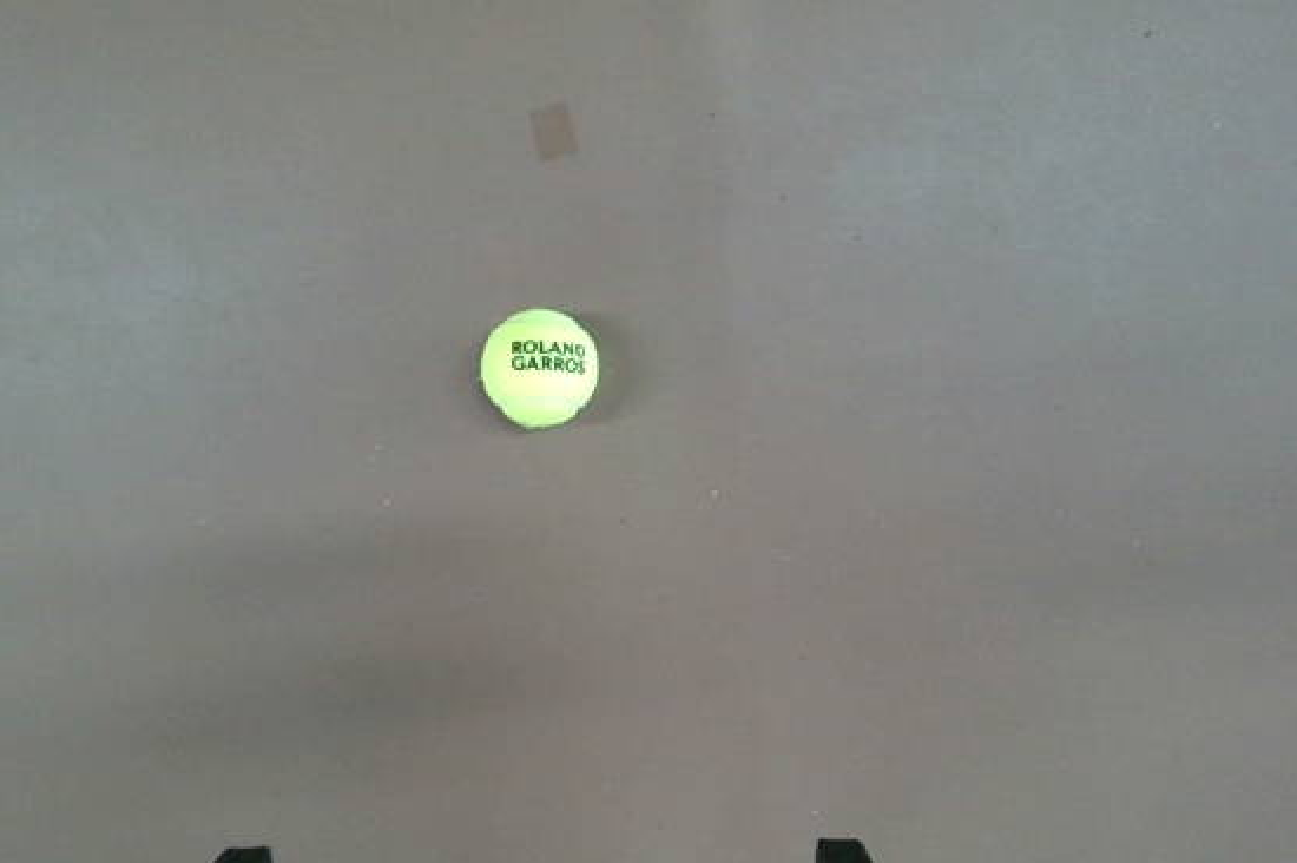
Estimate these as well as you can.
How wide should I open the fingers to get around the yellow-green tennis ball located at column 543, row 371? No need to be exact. 3 in.
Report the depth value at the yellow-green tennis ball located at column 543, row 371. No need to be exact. 20 in.
